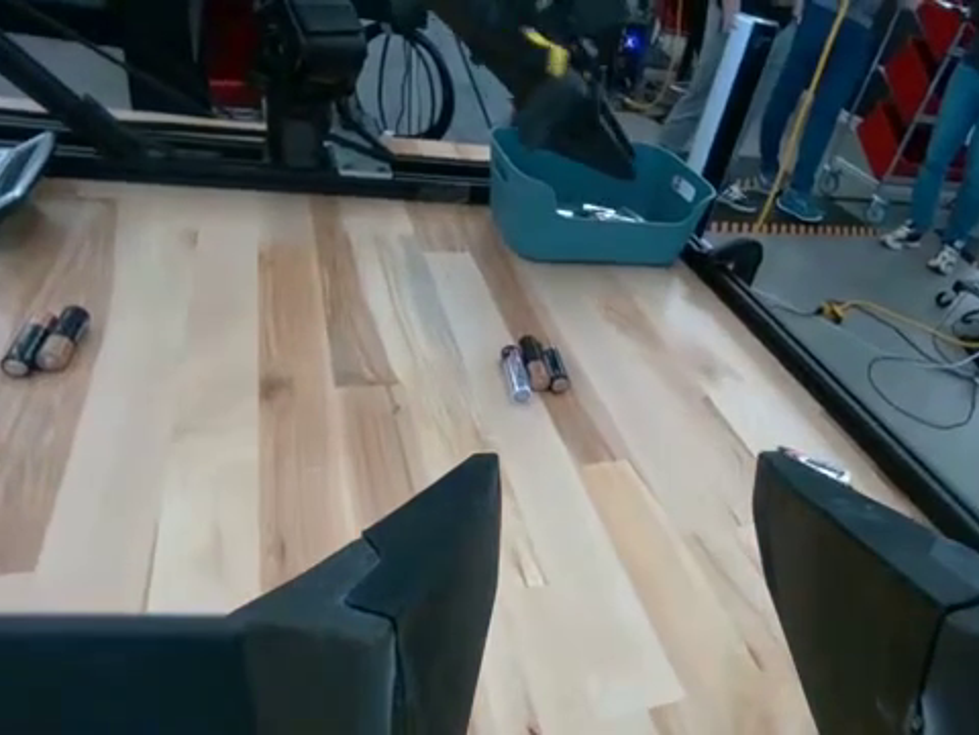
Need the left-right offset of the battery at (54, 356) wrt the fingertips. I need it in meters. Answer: 0.29m to the left
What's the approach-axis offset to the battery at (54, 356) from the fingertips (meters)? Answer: 0.25m
